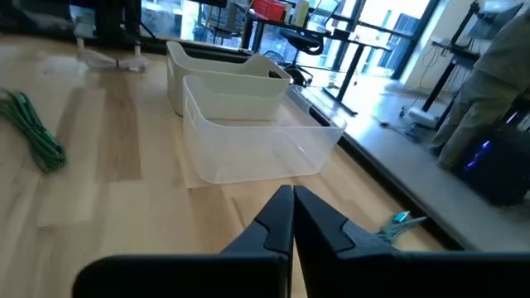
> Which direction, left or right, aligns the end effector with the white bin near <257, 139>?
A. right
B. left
B. left
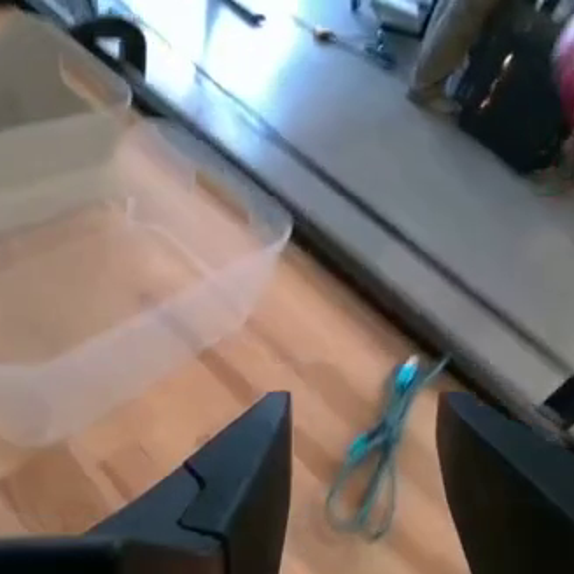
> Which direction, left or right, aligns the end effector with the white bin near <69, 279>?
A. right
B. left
B. left
